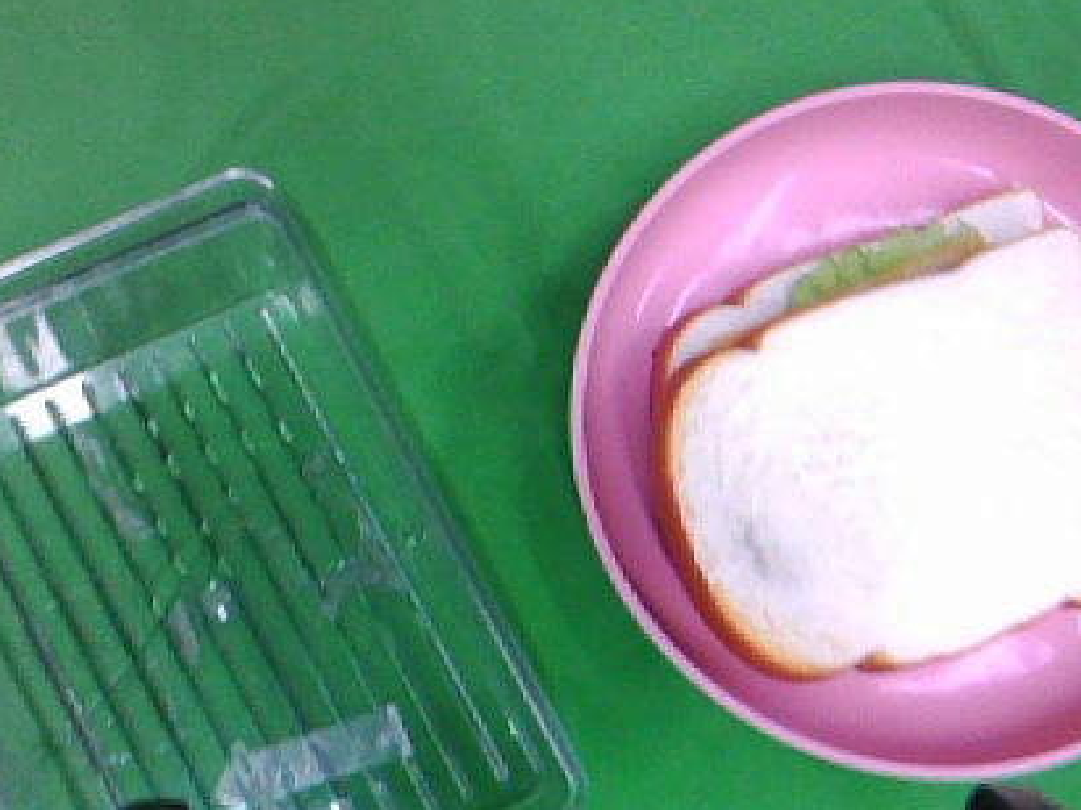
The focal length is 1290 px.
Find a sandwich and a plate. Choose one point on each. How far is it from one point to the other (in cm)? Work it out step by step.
Sandwich: pixel (924, 458), depth ≈ 35.6 cm
Plate: pixel (603, 474), depth ≈ 37.4 cm
Difference in the image plane ≈ 8.7 cm
Depth difference = 37.4 - 35.6 = 1.8 cm
Distance = √(difference in the image plane² + depth difference²) = √(8.7² + 1.8²) = 8.9 cm
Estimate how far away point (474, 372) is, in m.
0.394
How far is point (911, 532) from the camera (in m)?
0.352
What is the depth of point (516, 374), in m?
0.396
